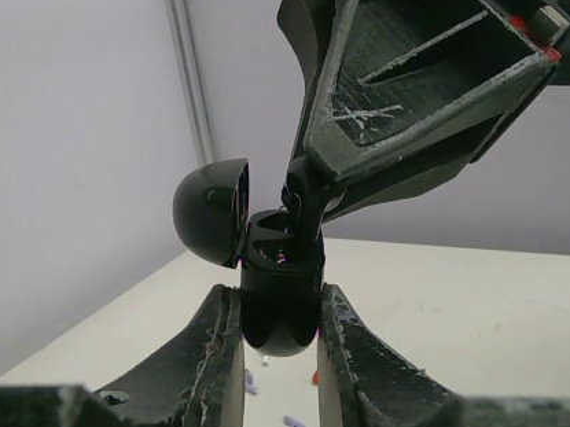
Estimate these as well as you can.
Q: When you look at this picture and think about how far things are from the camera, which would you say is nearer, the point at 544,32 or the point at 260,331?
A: The point at 260,331.
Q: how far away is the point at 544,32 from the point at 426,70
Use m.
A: ~0.040m.
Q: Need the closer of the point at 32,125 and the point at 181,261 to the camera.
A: The point at 32,125.
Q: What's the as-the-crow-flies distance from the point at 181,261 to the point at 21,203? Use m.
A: ~0.288m.
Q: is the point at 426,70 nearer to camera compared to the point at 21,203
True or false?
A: True.
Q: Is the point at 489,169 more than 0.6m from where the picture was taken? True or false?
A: True.
